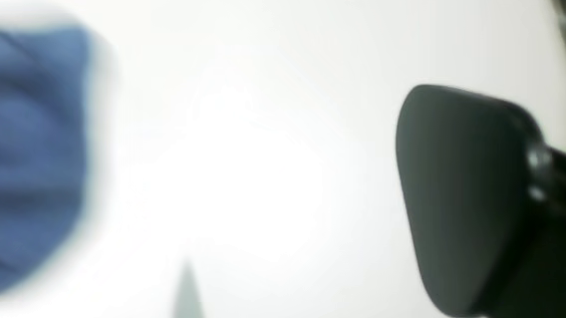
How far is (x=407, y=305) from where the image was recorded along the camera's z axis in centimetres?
30.2

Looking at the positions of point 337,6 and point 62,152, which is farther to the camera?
point 337,6

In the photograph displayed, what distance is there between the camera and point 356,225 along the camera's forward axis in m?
0.297

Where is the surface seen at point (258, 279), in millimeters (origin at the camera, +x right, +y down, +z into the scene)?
(-12, 57, 262)

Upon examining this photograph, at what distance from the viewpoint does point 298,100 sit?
0.297 meters

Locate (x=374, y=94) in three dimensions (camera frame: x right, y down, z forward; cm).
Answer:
(5.1, -3.7, 32.5)

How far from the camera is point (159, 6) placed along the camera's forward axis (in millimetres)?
265

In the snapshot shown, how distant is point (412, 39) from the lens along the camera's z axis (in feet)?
1.149

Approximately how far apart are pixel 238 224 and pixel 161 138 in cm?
5.5

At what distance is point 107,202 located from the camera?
23.3 centimetres

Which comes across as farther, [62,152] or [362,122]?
[362,122]

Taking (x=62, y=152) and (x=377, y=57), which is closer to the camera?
(x=62, y=152)

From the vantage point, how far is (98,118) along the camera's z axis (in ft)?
0.781

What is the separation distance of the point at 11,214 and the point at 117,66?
8.2 centimetres

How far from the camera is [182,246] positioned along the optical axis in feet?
0.808

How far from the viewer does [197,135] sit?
0.262 metres

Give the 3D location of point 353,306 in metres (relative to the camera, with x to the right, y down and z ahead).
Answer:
(0.034, 0.074, 0.286)

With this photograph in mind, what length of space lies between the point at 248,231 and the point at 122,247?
6.1 cm

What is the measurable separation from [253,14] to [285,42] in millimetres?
23

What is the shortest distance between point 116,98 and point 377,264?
0.524 ft

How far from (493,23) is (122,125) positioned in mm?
270
